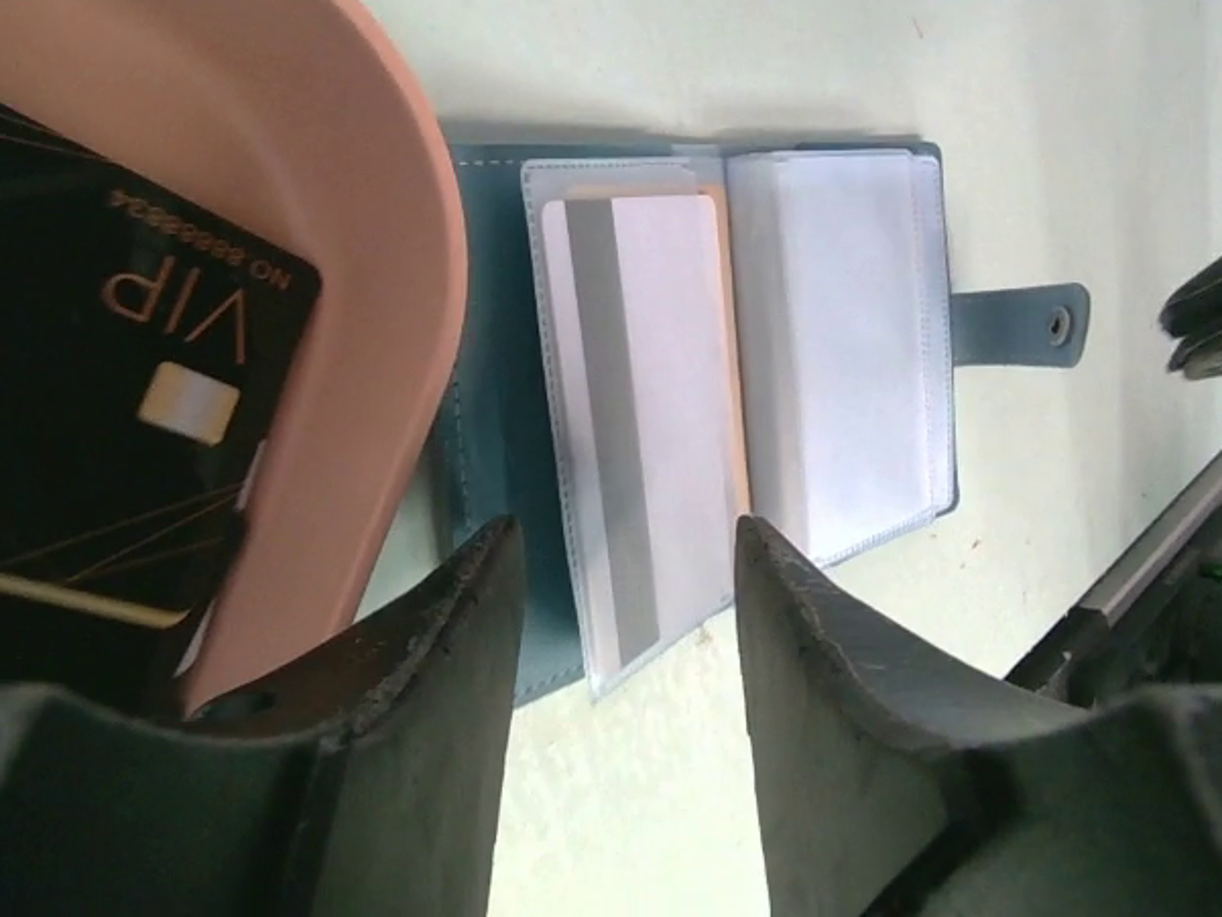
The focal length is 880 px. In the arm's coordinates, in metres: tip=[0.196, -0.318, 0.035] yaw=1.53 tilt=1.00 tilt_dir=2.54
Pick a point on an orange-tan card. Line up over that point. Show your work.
Orange-tan card: at (647, 417)
Going straight down, the gripper lands at: (595, 527)
Gap right in the picture: about 0.014 m
Gap up in the picture: about 0.019 m
Picture right, in the arm's axes = (cos(yaw), sin(yaw)) = (cos(1.53), sin(1.53)) = (0.041, 0.999)
Picture up, in the arm's axes = (-sin(yaw), cos(yaw)) = (-0.999, 0.041)
Move = gap right * picture right + gap up * picture up = 0.014 * (0.041, 0.999) + 0.019 * (-0.999, 0.041) = (-0.018, 0.015) m
New position = tip + move = (0.196, -0.318) + (-0.018, 0.015) = (0.178, -0.303) m
Length of the move = sqrt((-0.018)^2 + 0.015^2) = 0.023 m
Lined up before moving (within 0.02 m)? 0.023 >= 0.02, so no
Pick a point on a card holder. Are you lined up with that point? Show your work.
Card holder: at (838, 326)
Going straight down, the gripper lands at: (595, 527)
Gap right in the picture: about 0.075 m
Gap up in the picture: about 0.037 m
Picture right, in the arm's axes = (cos(yaw), sin(yaw)) = (cos(1.53), sin(1.53)) = (0.041, 0.999)
Picture up, in the arm's axes = (-sin(yaw), cos(yaw)) = (-0.999, 0.041)
Move = gap right * picture right + gap up * picture up = 0.075 * (0.041, 0.999) + 0.037 * (-0.999, 0.041) = (-0.034, 0.076) m
New position = tip + move = (0.196, -0.318) + (-0.034, 0.076) = (0.162, -0.242) m
Length of the move = sqrt((-0.034)^2 + 0.076^2) = 0.083 m
Lined up (within 0.02 m)? 0.083 >= 0.02, so no
